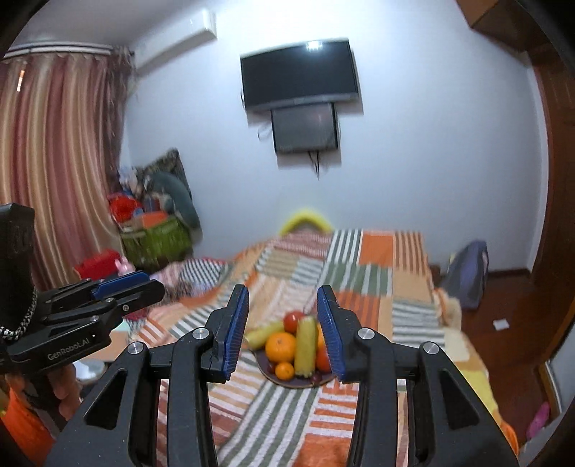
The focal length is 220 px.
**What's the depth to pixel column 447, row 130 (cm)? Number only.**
100.1

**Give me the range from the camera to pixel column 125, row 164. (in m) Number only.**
1.727

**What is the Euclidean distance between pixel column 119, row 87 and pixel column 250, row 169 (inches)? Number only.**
64.7

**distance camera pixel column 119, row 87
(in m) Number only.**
1.316

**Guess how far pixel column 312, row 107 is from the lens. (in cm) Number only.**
115.4

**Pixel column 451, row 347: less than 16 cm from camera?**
no

